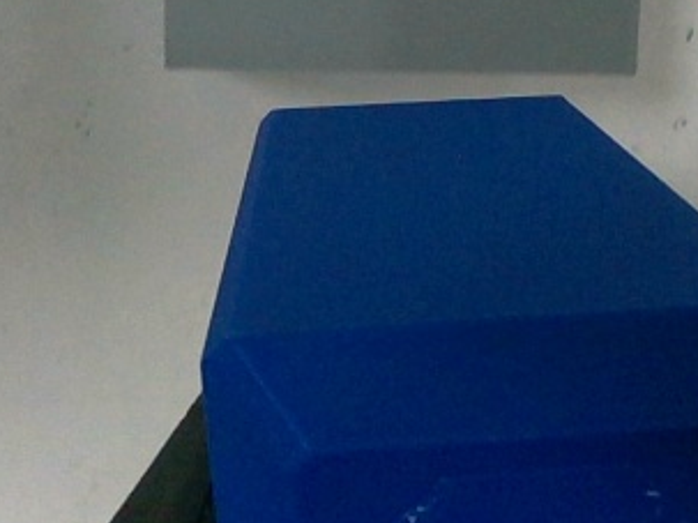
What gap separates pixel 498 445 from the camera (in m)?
0.065

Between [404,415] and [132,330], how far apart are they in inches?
7.41

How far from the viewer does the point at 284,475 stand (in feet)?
0.215

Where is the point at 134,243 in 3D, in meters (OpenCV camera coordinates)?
(-0.055, -0.005, 0.238)

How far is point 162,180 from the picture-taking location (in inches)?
9.25

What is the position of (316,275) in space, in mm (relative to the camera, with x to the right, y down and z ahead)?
(-3, 1, 74)

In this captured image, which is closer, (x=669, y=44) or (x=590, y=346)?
(x=590, y=346)

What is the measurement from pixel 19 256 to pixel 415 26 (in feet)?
0.411

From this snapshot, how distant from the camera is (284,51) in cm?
16.5

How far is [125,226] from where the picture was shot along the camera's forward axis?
9.32 inches

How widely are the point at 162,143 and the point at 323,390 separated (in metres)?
0.178

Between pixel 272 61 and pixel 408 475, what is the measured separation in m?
0.114

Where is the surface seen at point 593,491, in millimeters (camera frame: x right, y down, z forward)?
(17, 16, 67)

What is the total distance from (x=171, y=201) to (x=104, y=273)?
0.083 ft

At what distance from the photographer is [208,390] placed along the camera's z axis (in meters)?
0.070

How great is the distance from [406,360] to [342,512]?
11 millimetres

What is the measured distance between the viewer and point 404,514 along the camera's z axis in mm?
66

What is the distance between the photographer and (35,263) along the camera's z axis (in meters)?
0.236

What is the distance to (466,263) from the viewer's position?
75 millimetres
